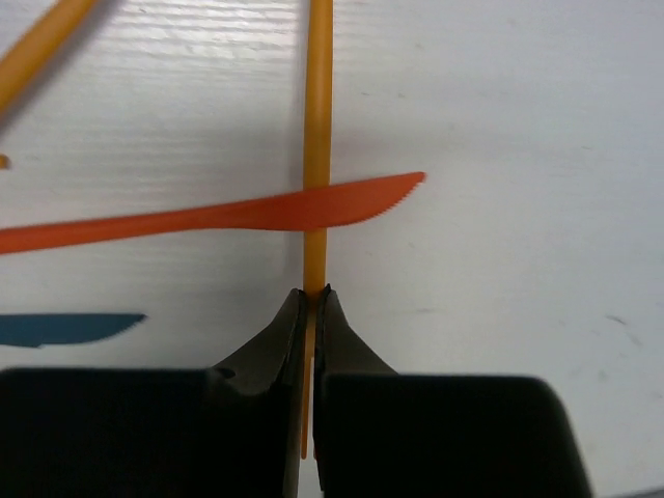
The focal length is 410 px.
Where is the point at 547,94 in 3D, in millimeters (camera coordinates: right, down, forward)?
(86, -64, 161)

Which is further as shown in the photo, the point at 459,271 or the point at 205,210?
the point at 459,271

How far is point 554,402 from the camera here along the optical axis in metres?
0.03

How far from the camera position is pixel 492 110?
0.521 feet

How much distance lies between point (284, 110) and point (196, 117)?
30 millimetres

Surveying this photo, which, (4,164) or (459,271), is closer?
(4,164)

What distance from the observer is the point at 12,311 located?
0.14m

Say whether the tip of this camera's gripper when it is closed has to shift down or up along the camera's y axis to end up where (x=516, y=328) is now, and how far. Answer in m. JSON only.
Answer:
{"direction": "down", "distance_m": 0.020}

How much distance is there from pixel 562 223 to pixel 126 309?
0.624 ft

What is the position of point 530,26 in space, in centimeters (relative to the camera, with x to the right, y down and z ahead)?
(7.4, -8.6, 15.0)

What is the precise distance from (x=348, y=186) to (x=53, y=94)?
0.10 m

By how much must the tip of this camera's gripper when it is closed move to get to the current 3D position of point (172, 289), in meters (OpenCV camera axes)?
(-0.055, -0.003, 0.006)

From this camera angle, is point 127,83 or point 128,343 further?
point 128,343

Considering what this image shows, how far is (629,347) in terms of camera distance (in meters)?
0.22

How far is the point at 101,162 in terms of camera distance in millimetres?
135

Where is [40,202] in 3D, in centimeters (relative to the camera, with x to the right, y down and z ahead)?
(-9.8, -1.8, 13.5)

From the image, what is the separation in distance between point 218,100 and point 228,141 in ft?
0.04

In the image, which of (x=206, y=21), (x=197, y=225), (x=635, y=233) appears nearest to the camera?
(x=206, y=21)

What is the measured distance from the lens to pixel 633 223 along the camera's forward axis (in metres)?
0.19

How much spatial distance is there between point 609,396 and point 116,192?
0.28 m

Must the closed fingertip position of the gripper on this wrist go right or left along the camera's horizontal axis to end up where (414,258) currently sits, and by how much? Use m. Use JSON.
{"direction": "right", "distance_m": 0.041}

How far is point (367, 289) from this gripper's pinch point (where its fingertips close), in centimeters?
3.3

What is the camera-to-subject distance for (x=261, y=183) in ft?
0.49

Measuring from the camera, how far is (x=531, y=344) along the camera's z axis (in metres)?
0.21

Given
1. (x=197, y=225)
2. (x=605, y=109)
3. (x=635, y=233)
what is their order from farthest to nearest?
(x=635, y=233)
(x=605, y=109)
(x=197, y=225)

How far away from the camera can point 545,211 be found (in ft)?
0.59

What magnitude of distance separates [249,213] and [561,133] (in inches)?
5.24
